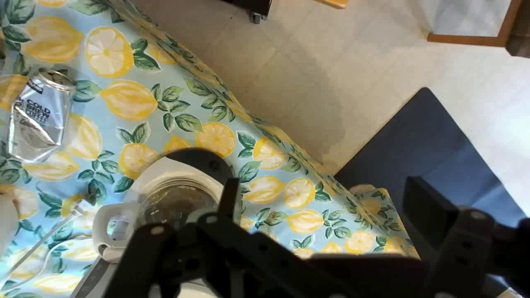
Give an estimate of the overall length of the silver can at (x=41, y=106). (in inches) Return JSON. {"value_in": 6.1}
